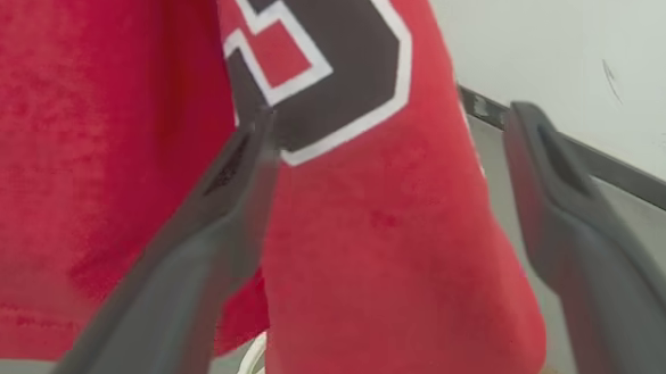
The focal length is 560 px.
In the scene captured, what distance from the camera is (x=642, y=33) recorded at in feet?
2.31

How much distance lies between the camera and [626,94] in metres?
0.77

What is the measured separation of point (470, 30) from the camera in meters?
0.93

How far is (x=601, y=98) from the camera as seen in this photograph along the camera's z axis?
0.80 metres

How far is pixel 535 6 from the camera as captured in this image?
0.81 m

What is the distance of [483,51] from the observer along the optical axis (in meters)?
0.94

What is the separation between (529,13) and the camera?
2.709ft

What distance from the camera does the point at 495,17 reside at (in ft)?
2.90
